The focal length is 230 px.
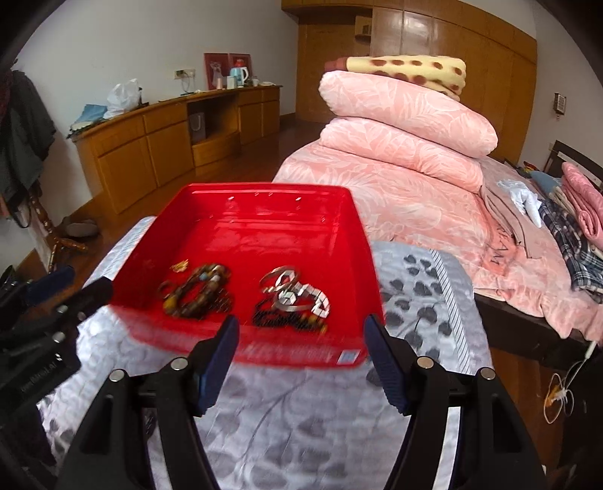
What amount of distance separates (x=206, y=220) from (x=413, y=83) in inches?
30.56

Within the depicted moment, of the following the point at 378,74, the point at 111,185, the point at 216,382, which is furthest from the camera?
the point at 111,185

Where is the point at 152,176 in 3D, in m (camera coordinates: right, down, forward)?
(-1.013, -0.484, 1.303)

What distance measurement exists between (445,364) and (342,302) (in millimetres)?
136

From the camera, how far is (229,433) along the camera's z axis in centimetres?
13.5

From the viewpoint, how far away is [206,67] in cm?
168.6

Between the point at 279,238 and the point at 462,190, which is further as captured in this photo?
the point at 462,190

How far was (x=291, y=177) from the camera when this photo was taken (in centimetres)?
68.5

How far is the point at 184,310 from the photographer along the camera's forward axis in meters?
0.211

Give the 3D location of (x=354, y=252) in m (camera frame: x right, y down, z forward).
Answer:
(0.063, 0.008, 0.268)

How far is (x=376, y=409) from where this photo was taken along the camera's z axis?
156 millimetres

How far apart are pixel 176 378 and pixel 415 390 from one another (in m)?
0.082

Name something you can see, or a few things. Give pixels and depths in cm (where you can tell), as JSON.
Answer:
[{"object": "brown bead bracelet", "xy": [196, 289]}, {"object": "red tray", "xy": [263, 211], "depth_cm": 34.2}]

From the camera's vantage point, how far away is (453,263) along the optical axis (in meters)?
0.302

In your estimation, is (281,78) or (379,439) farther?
(281,78)

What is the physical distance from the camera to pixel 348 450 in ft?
0.419

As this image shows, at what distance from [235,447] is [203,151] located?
1.901 metres

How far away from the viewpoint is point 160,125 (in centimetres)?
119.7
